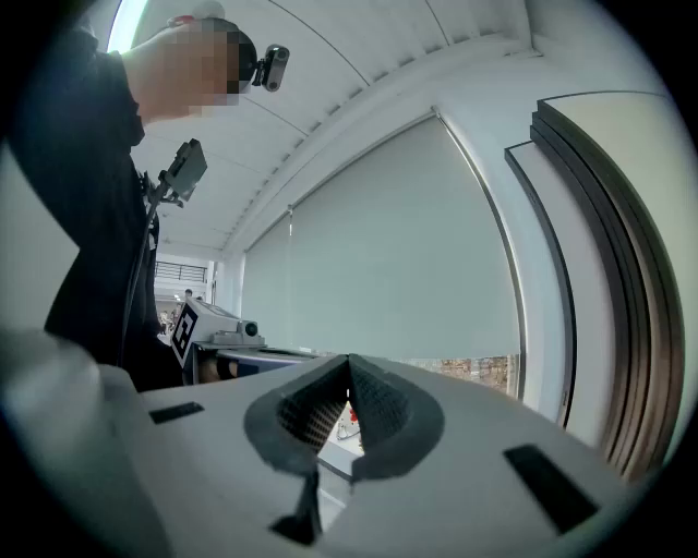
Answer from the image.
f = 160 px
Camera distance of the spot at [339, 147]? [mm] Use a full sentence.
Looking through the camera, the spot at [339, 147] is about 1228 millimetres away.
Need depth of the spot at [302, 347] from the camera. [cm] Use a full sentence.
The spot at [302, 347] is at a depth of 154.4 centimetres.
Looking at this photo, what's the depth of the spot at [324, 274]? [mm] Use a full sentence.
Along the camera's viewing axis, the spot at [324, 274] is 1422 millimetres out.
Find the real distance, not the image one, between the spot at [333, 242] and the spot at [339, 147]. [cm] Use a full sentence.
The real-world distance between the spot at [333, 242] and the spot at [339, 147] is approximately 85.5 centimetres.
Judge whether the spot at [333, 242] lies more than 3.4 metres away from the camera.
No
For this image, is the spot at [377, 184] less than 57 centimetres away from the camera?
No
